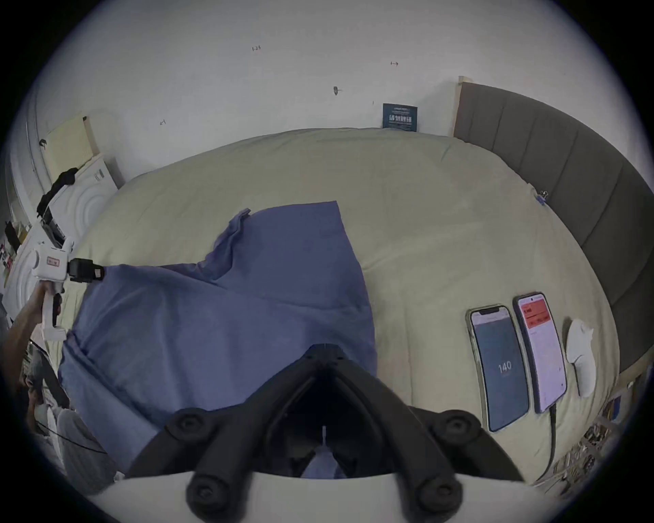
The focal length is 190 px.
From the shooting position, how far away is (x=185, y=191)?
0.420 metres

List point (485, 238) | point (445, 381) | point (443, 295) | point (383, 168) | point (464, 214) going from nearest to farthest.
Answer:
point (445, 381)
point (443, 295)
point (485, 238)
point (464, 214)
point (383, 168)

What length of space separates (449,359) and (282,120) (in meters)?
1.039

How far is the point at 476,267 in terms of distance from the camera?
21.3 centimetres

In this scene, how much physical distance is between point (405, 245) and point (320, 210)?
0.452 ft

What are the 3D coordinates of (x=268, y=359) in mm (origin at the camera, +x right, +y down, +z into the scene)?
(-55, 92, 162)

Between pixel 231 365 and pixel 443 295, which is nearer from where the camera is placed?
pixel 231 365

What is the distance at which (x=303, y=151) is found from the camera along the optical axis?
19.88 inches

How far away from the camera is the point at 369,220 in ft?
0.913

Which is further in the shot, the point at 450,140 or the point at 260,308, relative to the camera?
the point at 450,140

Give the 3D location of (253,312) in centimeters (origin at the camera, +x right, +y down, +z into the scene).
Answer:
(-7.6, 5.3, 18.7)

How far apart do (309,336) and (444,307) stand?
150 mm

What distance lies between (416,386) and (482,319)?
0.366ft

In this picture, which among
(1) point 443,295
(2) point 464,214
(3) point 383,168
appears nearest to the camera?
(1) point 443,295

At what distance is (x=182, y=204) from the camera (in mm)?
371

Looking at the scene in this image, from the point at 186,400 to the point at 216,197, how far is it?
0.386 meters

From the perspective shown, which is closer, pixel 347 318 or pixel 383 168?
pixel 347 318

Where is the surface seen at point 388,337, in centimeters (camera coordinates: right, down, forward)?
(6.0, 7.5, 17.6)

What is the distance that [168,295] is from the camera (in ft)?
0.656

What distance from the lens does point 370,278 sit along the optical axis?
0.218m

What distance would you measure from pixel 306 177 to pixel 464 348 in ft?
1.301

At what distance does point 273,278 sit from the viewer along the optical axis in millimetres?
217

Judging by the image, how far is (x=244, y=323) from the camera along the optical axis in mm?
182
